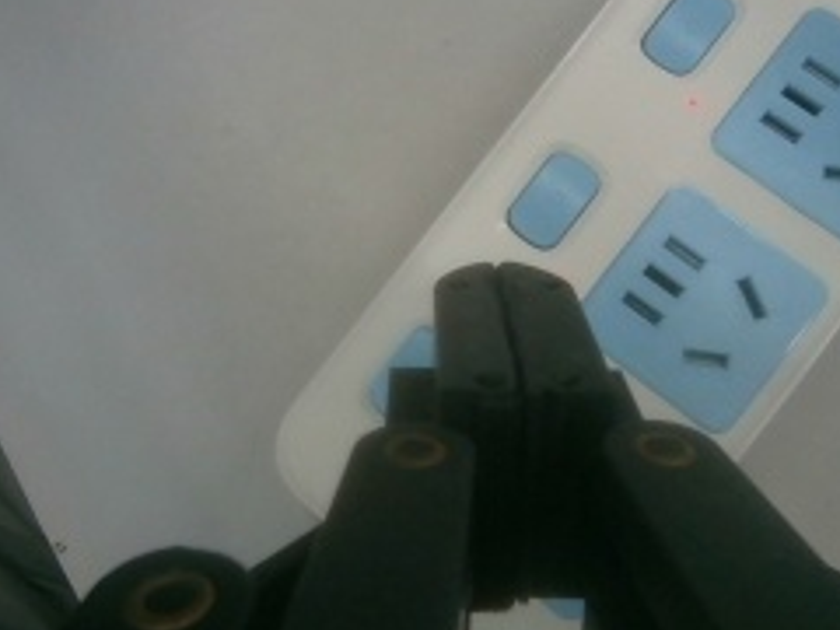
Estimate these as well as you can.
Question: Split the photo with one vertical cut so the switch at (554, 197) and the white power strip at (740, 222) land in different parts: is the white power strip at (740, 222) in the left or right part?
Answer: right

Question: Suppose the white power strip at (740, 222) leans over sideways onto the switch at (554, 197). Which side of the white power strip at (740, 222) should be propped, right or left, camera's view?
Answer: left

